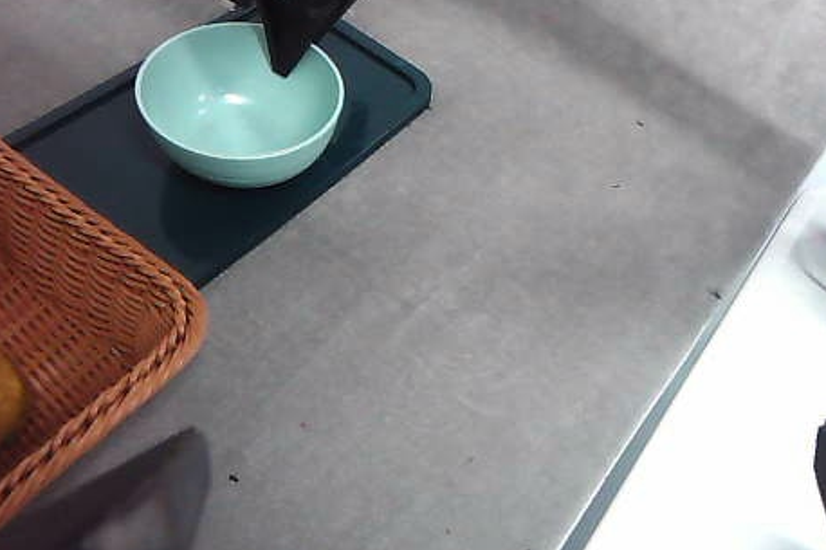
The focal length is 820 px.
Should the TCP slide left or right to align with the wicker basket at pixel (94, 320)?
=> left
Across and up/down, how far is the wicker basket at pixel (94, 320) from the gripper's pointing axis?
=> left 22.7 centimetres and down 11.9 centimetres
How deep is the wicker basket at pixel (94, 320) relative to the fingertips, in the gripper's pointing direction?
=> 29.6 centimetres
